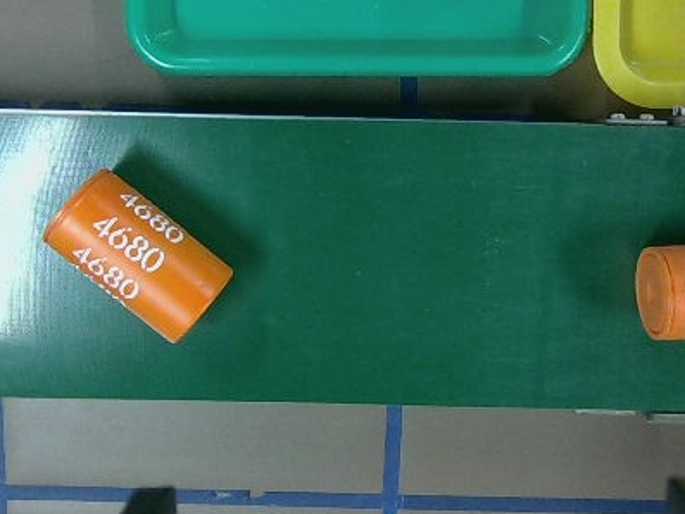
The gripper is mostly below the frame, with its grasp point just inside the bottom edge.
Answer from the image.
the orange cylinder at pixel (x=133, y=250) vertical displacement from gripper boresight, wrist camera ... Up: 1.4 centimeters
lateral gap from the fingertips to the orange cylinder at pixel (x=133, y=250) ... Left: 12.0 centimeters
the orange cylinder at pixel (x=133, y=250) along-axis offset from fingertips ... 22.9 centimeters
